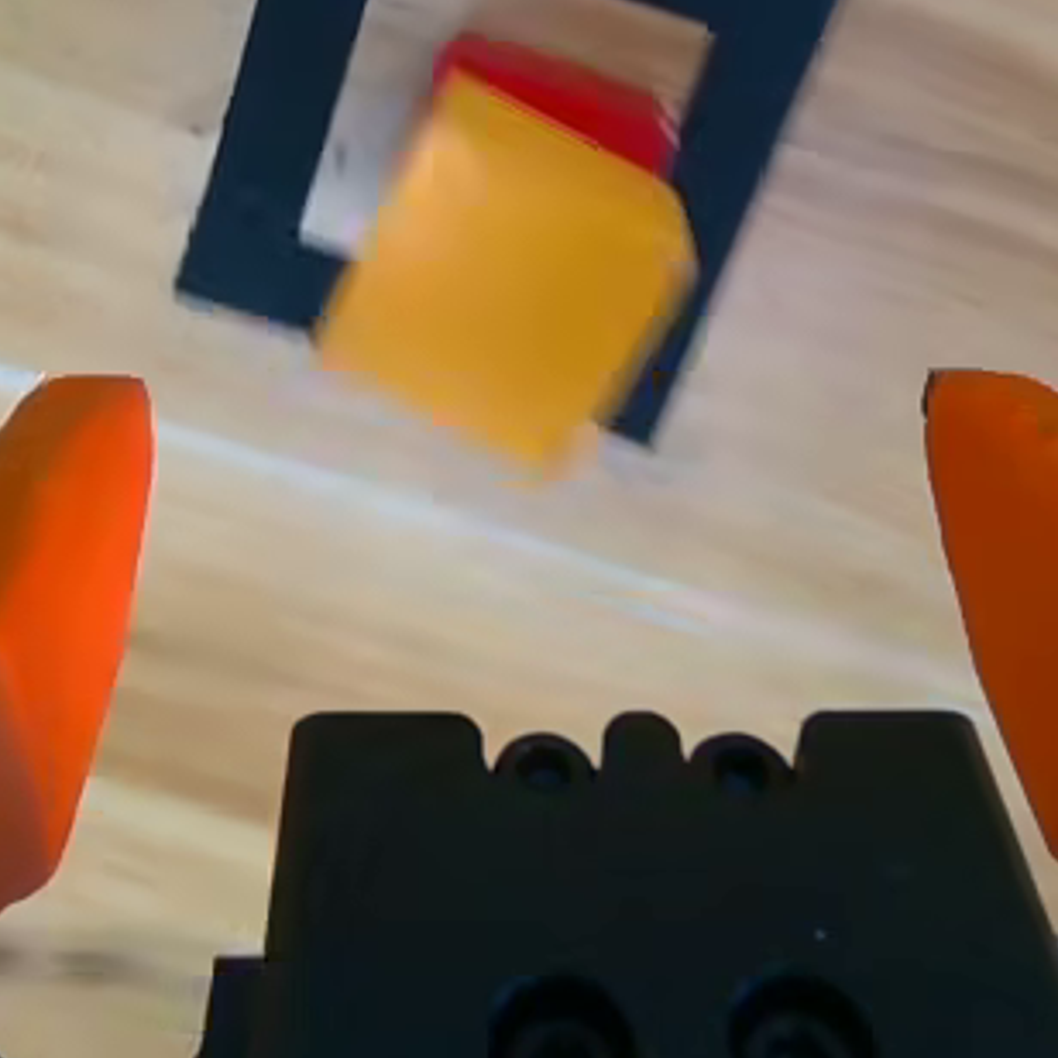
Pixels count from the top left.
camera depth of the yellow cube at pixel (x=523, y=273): 18cm.
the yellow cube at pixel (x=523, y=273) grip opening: 4cm.
